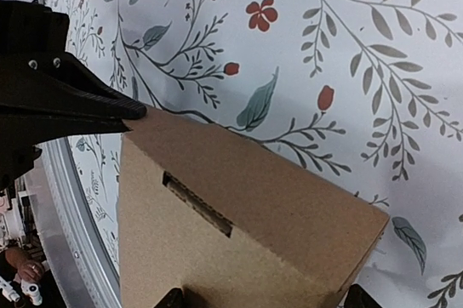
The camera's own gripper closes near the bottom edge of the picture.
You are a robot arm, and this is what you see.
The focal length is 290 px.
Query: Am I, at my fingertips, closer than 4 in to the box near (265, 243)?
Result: Yes.
